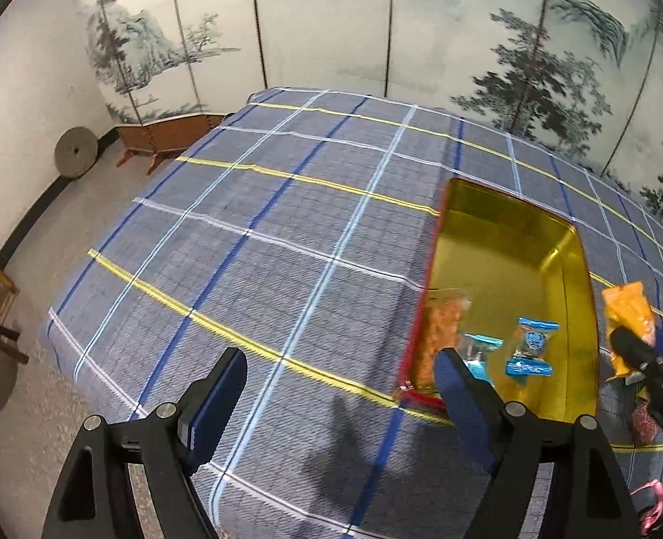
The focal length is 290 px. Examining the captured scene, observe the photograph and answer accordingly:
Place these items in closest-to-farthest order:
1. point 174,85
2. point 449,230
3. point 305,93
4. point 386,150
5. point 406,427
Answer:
1. point 406,427
2. point 449,230
3. point 386,150
4. point 305,93
5. point 174,85

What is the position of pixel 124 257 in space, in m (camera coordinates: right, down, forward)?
(-0.264, -0.017, 0.295)

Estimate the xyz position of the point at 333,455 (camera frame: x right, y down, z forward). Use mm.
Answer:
(0, 136, 177)

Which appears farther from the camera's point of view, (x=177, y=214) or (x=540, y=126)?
(x=540, y=126)

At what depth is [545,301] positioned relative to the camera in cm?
24.4

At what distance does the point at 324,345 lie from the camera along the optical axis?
0.231 meters

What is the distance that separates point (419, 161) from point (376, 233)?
0.166 meters

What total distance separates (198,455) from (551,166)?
0.631 metres

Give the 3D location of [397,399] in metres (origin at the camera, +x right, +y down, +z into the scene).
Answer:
(0.051, 0.101, 0.201)

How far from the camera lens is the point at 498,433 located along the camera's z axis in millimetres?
61

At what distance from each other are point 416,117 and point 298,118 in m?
0.225

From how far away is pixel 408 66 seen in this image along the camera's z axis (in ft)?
2.648

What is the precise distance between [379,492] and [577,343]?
22.7 centimetres

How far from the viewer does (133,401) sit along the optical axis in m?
0.196

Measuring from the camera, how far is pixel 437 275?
0.268m

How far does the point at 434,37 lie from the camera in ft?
2.200

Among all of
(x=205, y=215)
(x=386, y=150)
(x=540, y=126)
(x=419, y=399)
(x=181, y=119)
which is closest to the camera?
(x=419, y=399)

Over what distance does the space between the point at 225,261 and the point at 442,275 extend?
22.2 cm

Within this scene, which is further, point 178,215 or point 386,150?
point 386,150

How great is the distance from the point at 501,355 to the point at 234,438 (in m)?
0.237

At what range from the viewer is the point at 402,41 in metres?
0.735

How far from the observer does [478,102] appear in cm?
78.4
